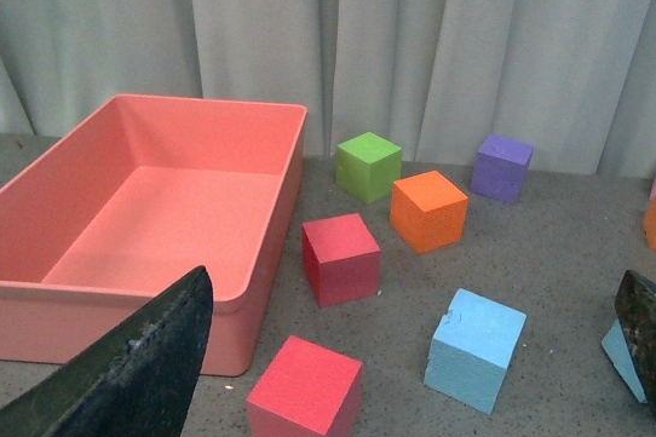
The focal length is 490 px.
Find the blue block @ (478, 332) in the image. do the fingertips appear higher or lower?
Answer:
The fingertips are higher in the image.
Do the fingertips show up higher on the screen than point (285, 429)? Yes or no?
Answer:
Yes.
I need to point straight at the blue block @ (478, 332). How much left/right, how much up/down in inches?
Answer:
In the wrist camera view, aligning the jaws with the blue block @ (478, 332) takes a move of 3.0 inches to the right and 8.2 inches down.
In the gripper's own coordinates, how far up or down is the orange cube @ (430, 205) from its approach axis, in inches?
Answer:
The up/down move of the end effector in its own frame that lines it up with the orange cube @ (430, 205) is 7.7 inches down.
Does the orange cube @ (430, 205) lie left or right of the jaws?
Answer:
In this image, the orange cube @ (430, 205) sits on the gripper's right.
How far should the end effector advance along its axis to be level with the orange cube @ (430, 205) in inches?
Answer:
The approach-axis offset between the TCP and the orange cube @ (430, 205) is 14.2 inches.
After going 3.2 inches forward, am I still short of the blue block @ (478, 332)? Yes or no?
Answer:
Yes.
